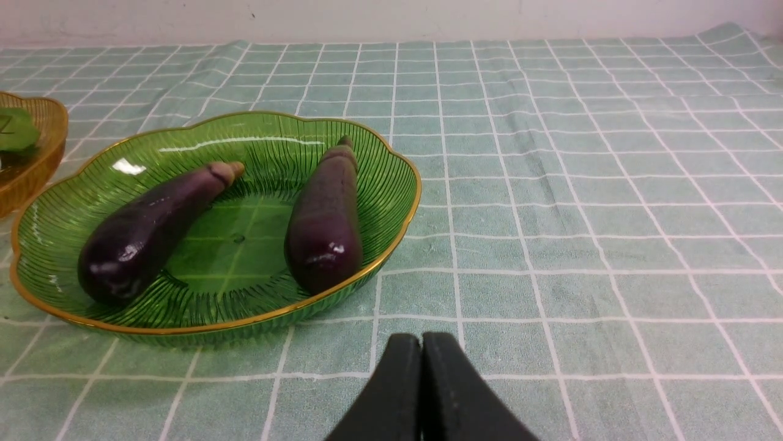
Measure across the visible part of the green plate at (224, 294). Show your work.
Physical size ~ 23.6 cm
Opposite edges: (10, 276), (421, 186)
Size in the image = sqrt((421 - 10)**2 + (276 - 186)**2) = 421 px
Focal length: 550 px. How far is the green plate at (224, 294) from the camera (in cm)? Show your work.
Distance = focal length * physical size / size in the image = 550 * 23.6 / 421 = 30.8 cm
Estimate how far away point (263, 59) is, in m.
0.694
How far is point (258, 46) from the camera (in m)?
0.736
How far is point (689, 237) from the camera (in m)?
0.373
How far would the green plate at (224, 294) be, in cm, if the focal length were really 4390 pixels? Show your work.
Distance = focal length * physical size / size in the image = 4390 * 23.6 / 421 = 246.1 cm
